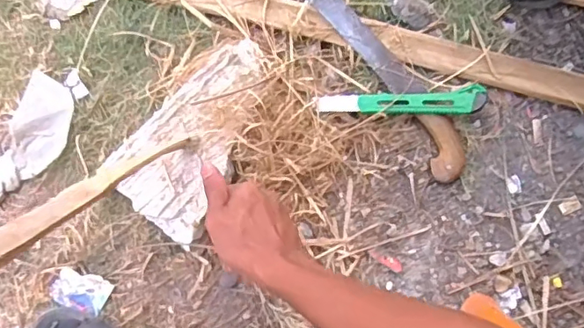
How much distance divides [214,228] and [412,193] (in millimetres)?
259

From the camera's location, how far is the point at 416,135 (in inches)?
25.62

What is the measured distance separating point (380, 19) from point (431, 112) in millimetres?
135

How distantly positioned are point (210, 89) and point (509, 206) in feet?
1.20

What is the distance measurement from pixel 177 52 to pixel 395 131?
278 millimetres

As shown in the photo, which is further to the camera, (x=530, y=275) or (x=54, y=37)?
(x=54, y=37)

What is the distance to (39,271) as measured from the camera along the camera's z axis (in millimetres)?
643

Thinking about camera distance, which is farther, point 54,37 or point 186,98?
point 54,37

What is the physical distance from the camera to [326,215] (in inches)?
25.31

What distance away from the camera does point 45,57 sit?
680 mm

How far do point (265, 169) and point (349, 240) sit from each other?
126mm

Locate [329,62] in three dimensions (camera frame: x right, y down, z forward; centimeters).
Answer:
(4.5, -12.1, 66.1)

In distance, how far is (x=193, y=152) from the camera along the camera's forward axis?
0.60 metres

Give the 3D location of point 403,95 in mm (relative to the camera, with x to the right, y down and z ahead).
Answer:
(126, -78, 627)

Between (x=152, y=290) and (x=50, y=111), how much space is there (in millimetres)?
245

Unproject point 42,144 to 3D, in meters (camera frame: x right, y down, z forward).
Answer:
(-0.294, -0.023, 0.655)

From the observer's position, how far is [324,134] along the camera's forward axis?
0.64 metres

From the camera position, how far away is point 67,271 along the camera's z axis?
637mm

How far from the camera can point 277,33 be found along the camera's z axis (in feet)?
2.19

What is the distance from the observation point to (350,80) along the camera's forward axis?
0.66 metres
